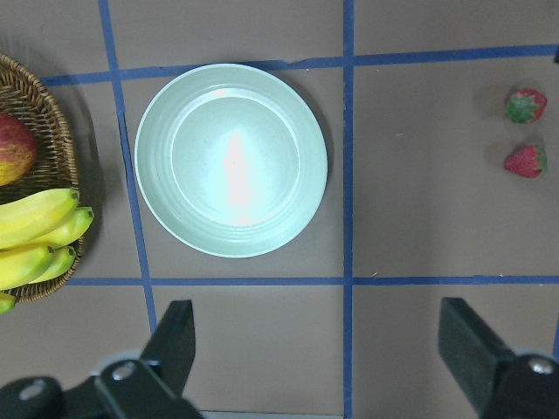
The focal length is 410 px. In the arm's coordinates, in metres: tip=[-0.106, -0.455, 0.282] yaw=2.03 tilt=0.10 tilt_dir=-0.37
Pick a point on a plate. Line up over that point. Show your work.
Plate: pixel (230, 150)
Where the gripper would land: (322, 177)
Gap right in the picture ≈ -0.096 m
Gap up in the picture ≈ 0.025 m
Picture right, in the arm's axes = (cos(yaw), sin(yaw)) = (cos(2.03), sin(2.03)) = (-0.443, 0.896)
Picture up, in the arm's axes = (-sin(yaw), cos(yaw)) = (-0.896, -0.443)
Move = gap right * picture right + gap up * picture up = -0.096 * (-0.443, 0.896) + 0.025 * (-0.896, -0.443) = (0.020, -0.097) m
New position = tip + move = (-0.106, -0.455) + (0.020, -0.097) = (-0.086, -0.552) m
Length of the move = sqrt(0.020^2 + (-0.097)^2) = 0.099 m
Already lined up (within 0.02 m)? 0.099 >= 0.02, so no
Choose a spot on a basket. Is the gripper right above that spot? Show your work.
Basket: pixel (26, 99)
Where the gripper would land: (322, 177)
Gap right in the picture ≈ -0.310 m
Gap up in the picture ≈ 0.082 m
Picture right, in the arm's axes = (cos(yaw), sin(yaw)) = (cos(2.03), sin(2.03)) = (-0.443, 0.896)
Picture up, in the arm's axes = (-sin(yaw), cos(yaw)) = (-0.896, -0.443)
Move = gap right * picture right + gap up * picture up = -0.310 * (-0.443, 0.896) + 0.082 * (-0.896, -0.443) = (0.064, -0.314) m
New position = tip + move = (-0.106, -0.455) + (0.064, -0.314) = (-0.042, -0.769) m
Length of the move = sqrt(0.064^2 + (-0.314)^2) = 0.320 m
Lined up (within 0.02 m)? 0.320 >= 0.02, so no
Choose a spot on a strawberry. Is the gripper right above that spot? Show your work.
Strawberry: pixel (525, 105)
Where the gripper would land: (322, 177)
Gap right in the picture ≈ 0.185 m
Gap up in the picture ≈ 0.066 m
Picture right, in the arm's axes = (cos(yaw), sin(yaw)) = (cos(2.03), sin(2.03)) = (-0.443, 0.896)
Picture up, in the arm's axes = (-sin(yaw), cos(yaw)) = (-0.896, -0.443)
Move = gap right * picture right + gap up * picture up = 0.185 * (-0.443, 0.896) + 0.066 * (-0.896, -0.443) = (-0.141, 0.137) m
New position = tip + move = (-0.106, -0.455) + (-0.141, 0.137) = (-0.247, -0.318) m
Length of the move = sqrt((-0.141)^2 + 0.137^2) = 0.197 m
Lined up (within 0.02 m)? 0.197 >= 0.02, so no
